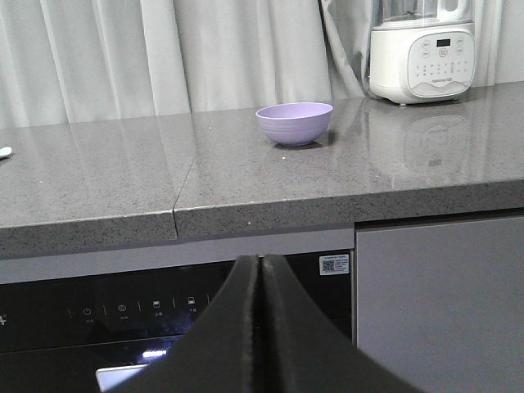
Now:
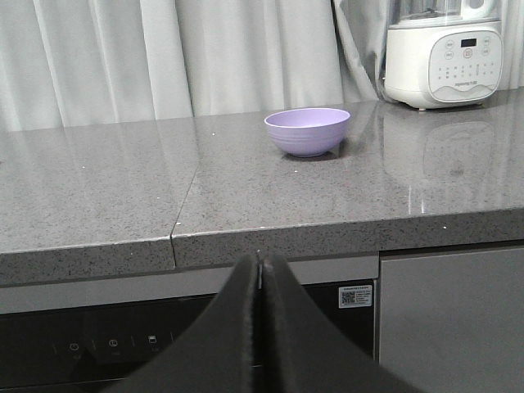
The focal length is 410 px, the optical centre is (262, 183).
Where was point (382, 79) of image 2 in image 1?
[368, 77]
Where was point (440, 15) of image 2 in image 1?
[418, 17]
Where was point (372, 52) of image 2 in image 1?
[359, 52]
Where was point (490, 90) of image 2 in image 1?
[465, 86]
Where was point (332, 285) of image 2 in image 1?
[314, 254]
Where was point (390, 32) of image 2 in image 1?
[373, 33]
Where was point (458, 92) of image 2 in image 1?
[435, 88]
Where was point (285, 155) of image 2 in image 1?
[275, 145]
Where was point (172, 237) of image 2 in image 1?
[174, 210]
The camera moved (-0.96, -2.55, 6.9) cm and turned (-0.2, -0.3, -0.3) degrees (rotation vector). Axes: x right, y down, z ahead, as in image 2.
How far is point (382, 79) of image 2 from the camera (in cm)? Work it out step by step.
Same point in image 1: (368, 77)
Lens distortion: small
Without the rotation = (368, 77) rotated by (0.2, 0.3, 0.3) degrees = (371, 76)
Disparity in x = 371 - 382 = -11 px
Pixels from centre = 371 - 262 = 109 px
Depth = (focal length * move right - pixels from centre * move ahead) / disparity = (410 * (-0.96) - 109 * 6.9) / (-11) = (-393.6 - 752.1) / (-11) = -1145.7 / (-11) = 104.2 cm
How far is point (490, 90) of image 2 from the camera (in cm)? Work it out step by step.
Same point in image 1: (465, 86)
Lens distortion: small
Without the rotation = (465, 86) rotated by (0.2, 0.3, 0.3) degrees = (468, 85)
Disparity in x = 468 - 490 = -22 px
Pixels from centre = 468 - 262 = 206 px
Depth = (focal length * move right - pixels from centre * move ahead) / disparity = (410 * (-0.96) - 206 * 6.9) / (-22) = (-393.6 - 1421.4) / (-22) = -1815 / (-22) = 82.5 cm
